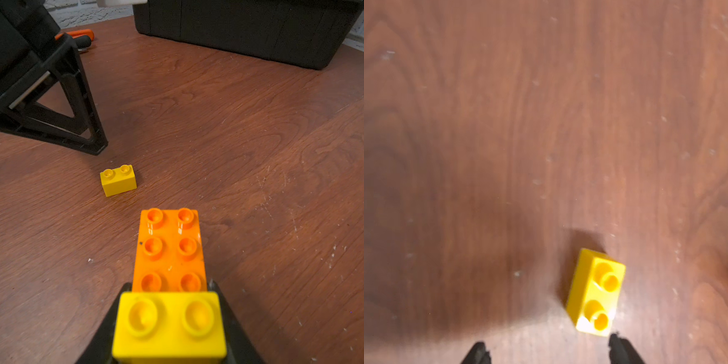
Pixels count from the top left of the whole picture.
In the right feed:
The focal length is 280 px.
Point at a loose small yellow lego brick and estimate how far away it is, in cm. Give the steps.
Location: (596, 292)
Edges: (570, 286), (618, 299)
Size in the image = √((618 - 570)² + (299 - 286)²) = 50 px
True size ≈ 2.3 cm
Depth = focal length × true size / size in the image = 280 × 2.3 / 50 = 12.9 cm
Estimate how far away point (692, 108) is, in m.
0.152
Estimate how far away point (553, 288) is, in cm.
13.9
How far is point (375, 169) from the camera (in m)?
0.120
